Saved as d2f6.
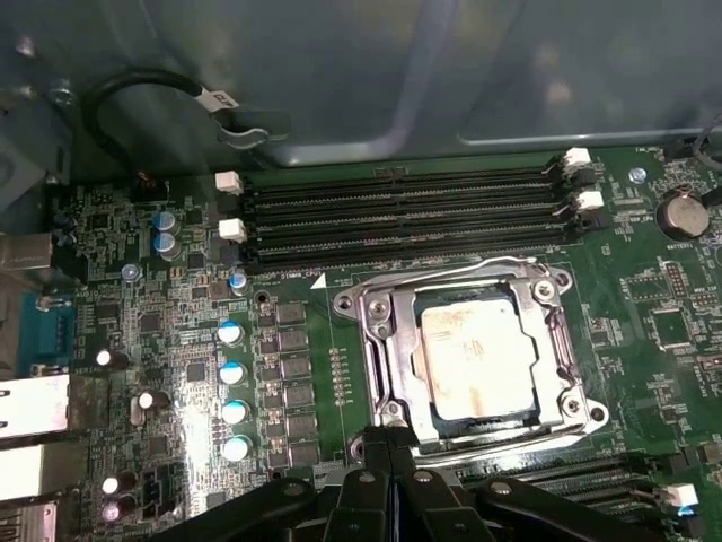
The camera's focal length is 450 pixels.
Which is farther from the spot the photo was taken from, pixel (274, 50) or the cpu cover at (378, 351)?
The cpu cover at (378, 351)
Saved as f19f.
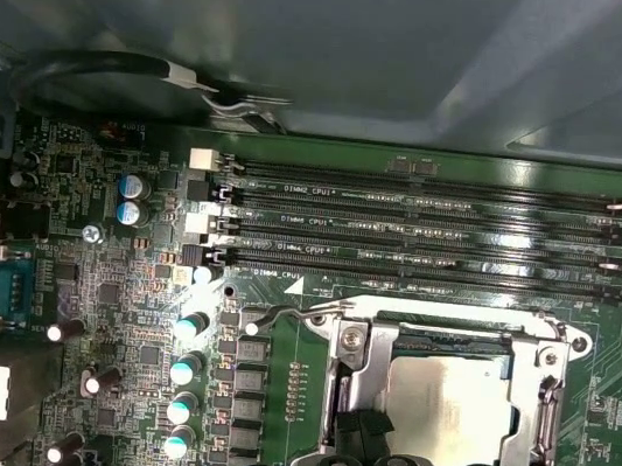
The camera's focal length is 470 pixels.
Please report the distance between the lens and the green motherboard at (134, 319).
16.6 cm
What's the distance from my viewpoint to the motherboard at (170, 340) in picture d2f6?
16.9 cm
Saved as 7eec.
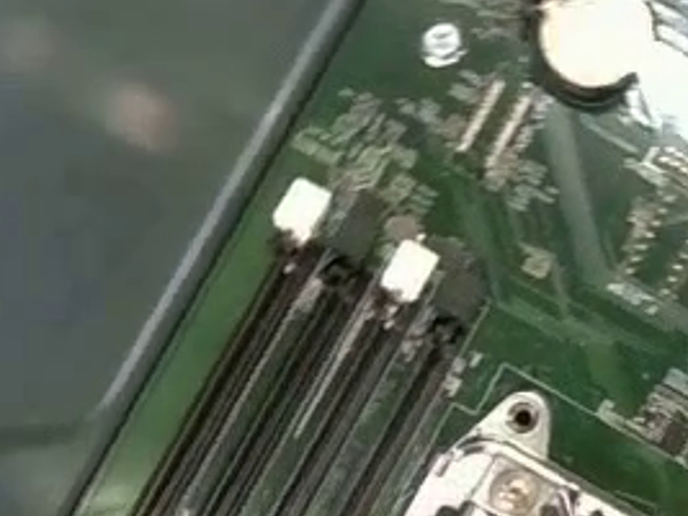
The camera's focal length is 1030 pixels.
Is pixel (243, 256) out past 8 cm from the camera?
Yes
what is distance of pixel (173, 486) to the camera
18.8 cm
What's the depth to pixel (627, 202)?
18.4 cm
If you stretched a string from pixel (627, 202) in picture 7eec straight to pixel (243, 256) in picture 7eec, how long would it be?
7.1 cm
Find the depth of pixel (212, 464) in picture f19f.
16.6 cm
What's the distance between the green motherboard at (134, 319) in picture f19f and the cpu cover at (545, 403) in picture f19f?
14.8 cm
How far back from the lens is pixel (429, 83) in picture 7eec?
19.2 cm
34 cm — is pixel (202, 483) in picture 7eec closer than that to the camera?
Yes
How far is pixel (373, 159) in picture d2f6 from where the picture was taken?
20.0 cm
